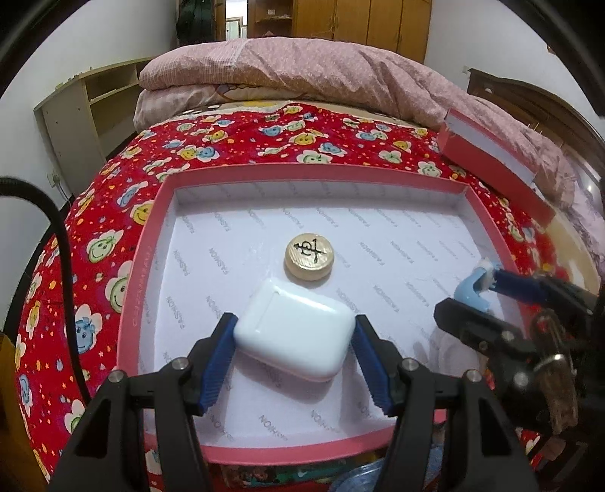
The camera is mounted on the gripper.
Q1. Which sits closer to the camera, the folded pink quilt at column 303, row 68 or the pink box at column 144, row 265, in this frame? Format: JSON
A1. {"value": "pink box"}

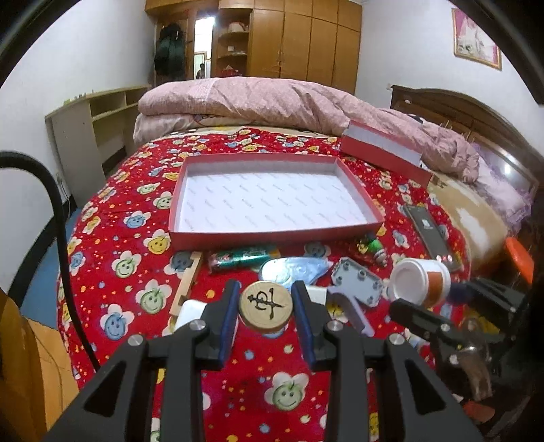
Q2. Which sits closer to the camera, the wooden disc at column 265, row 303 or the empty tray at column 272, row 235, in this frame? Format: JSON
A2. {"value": "wooden disc"}

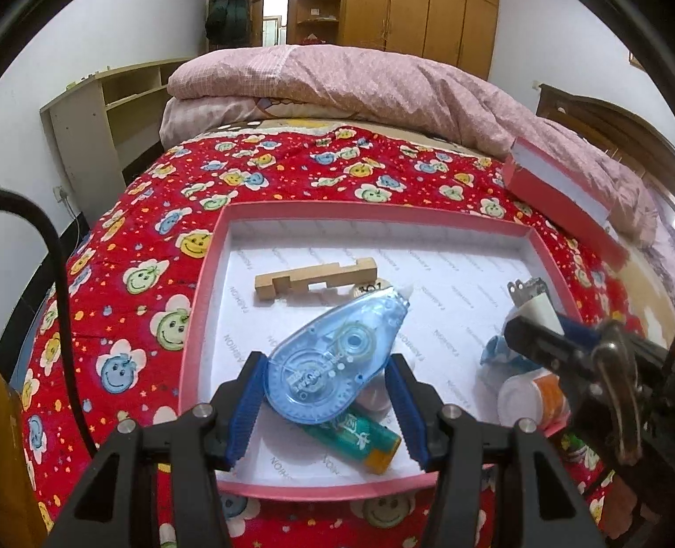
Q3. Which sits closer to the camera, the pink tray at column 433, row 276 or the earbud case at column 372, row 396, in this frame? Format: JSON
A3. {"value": "earbud case"}

